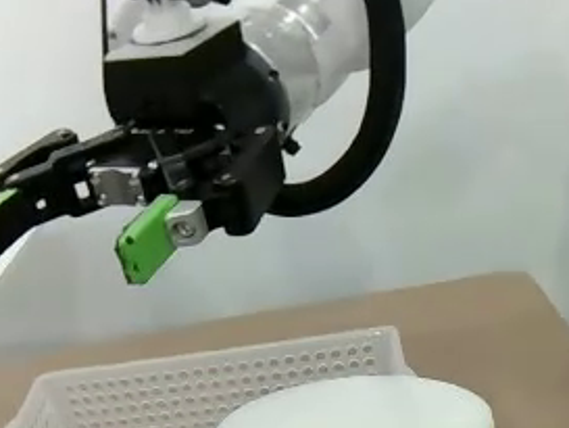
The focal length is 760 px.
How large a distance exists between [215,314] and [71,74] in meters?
0.558

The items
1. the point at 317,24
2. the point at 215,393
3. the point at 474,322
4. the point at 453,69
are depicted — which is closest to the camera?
the point at 317,24

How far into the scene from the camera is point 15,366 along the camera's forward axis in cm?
75.2

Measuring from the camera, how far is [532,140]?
143.4 centimetres

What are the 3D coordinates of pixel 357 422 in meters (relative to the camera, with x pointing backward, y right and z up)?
(-0.127, 0.013, -0.036)

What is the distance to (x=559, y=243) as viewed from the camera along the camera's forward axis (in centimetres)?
148.4

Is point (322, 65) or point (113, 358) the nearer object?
point (322, 65)

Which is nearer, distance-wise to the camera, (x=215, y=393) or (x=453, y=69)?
(x=215, y=393)

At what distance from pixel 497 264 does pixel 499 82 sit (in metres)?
0.369

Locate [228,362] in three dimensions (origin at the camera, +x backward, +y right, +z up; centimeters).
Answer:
(-56.4, -4.3, -11.1)

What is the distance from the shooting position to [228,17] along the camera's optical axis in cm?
41.3

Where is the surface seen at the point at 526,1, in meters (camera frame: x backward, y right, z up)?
(-1.360, 0.455, 0.415)

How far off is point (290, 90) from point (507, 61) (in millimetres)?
1068

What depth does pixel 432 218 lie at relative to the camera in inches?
58.17

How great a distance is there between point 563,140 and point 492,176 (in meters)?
0.163

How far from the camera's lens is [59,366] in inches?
28.91

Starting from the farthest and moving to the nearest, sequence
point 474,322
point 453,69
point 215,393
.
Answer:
1. point 453,69
2. point 474,322
3. point 215,393

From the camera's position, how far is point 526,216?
1.473m

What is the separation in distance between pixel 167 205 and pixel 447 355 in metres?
0.385

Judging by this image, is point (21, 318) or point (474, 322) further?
point (21, 318)

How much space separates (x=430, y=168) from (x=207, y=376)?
97.4 centimetres

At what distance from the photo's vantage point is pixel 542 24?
1.371m

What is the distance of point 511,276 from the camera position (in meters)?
0.747
